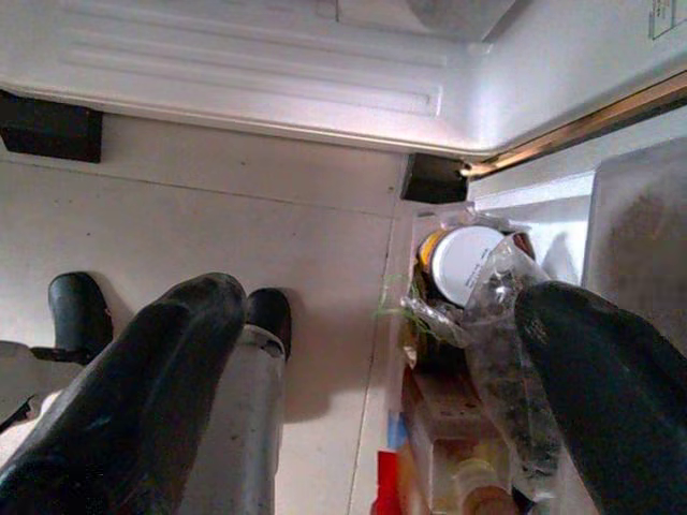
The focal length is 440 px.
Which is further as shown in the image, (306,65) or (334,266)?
(334,266)

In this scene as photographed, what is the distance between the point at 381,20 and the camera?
1.577 ft

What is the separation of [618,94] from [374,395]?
1.641 ft

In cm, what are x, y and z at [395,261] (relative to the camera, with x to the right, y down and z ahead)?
(7.3, 1.0, 63.0)

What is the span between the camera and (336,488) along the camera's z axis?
652mm

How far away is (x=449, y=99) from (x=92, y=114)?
1.500ft

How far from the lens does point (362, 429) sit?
64.8 centimetres

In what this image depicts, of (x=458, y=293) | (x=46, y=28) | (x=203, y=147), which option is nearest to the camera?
(x=458, y=293)

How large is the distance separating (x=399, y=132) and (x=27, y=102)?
47.0cm

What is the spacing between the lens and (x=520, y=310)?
9.9cm

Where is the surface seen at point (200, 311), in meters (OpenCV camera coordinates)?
(-0.026, 0.010, 0.078)

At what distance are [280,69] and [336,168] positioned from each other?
16.1 cm

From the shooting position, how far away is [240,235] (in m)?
0.622

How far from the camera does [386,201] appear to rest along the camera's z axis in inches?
24.44

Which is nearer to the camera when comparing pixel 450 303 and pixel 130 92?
pixel 450 303

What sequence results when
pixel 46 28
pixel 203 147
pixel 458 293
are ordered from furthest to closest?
pixel 203 147, pixel 46 28, pixel 458 293

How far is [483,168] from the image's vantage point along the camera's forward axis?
0.529 m

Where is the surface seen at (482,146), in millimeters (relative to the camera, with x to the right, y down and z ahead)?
(159, -125, 504)

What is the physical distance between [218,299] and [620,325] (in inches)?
2.89

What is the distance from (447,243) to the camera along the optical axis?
0.333 meters

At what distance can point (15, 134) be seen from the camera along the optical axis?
0.558 meters

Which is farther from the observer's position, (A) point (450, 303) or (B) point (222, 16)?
(B) point (222, 16)

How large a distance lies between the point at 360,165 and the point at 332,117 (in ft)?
0.354
